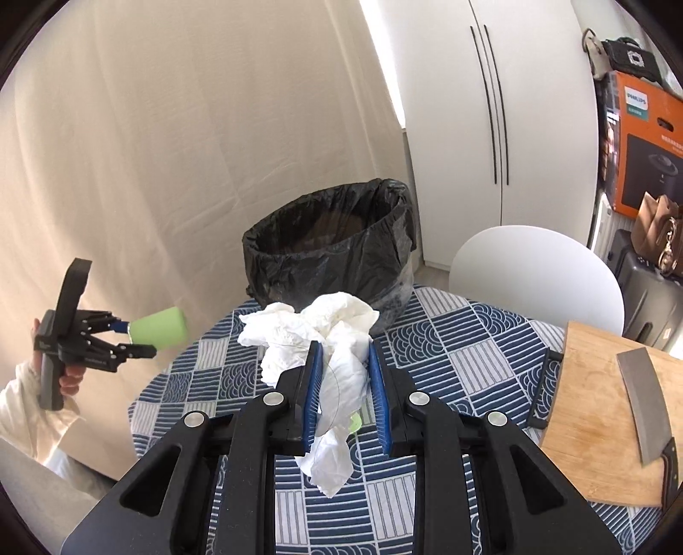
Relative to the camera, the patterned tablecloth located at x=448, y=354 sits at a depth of 33.9 cm.
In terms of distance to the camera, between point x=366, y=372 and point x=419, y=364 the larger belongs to point x=419, y=364.
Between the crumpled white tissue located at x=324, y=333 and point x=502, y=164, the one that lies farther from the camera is point x=502, y=164.
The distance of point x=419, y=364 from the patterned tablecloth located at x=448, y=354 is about 4.5 cm.
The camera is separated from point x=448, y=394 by 29.1 cm.
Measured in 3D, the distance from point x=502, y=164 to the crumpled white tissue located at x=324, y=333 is 125.8 cm.
